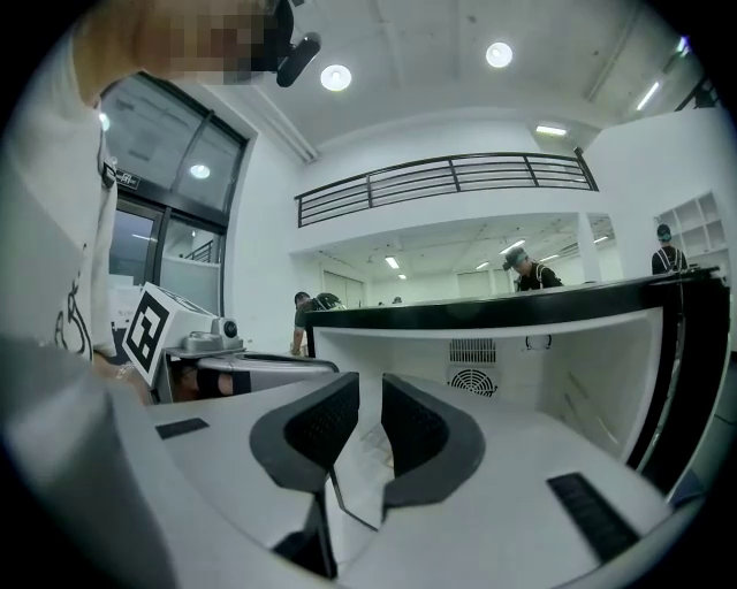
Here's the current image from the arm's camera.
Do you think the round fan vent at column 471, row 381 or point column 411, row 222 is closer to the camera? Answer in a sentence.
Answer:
Looking at the round fan vent at column 471, row 381 and point column 411, row 222, the camera sits closer to the round fan vent at column 471, row 381.
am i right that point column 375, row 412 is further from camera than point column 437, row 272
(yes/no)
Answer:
No
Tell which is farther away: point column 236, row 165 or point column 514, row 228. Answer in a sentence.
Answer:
Of point column 236, row 165 and point column 514, row 228, the camera is farther from point column 514, row 228.
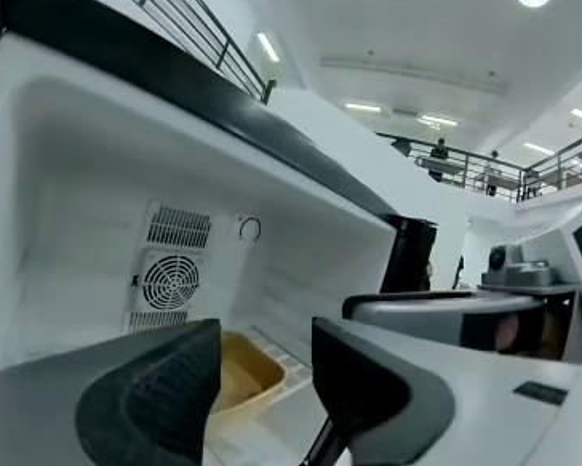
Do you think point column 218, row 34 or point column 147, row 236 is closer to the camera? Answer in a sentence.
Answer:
Looking at point column 218, row 34 and point column 147, row 236, the camera sits closer to point column 147, row 236.
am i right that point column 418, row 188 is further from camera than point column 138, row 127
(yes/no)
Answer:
Yes
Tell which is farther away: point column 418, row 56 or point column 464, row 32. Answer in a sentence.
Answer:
Of point column 418, row 56 and point column 464, row 32, the camera is farther from point column 418, row 56.
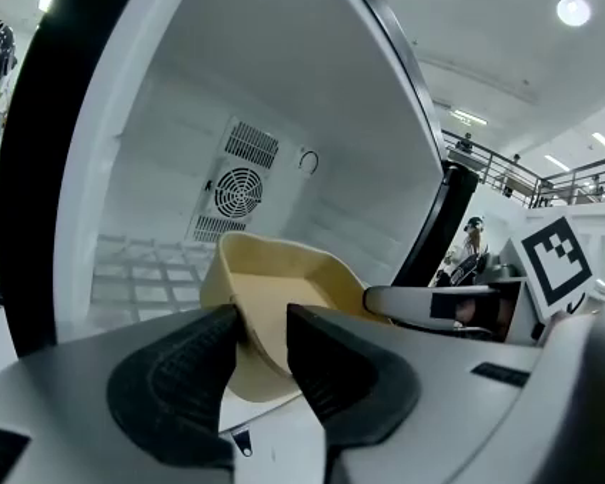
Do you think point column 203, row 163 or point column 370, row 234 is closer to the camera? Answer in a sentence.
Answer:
Looking at point column 203, row 163 and point column 370, row 234, the camera sits closer to point column 203, row 163.
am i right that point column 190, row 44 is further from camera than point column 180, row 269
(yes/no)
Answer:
No
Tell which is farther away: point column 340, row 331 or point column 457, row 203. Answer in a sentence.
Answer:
Of point column 340, row 331 and point column 457, row 203, the camera is farther from point column 457, row 203.
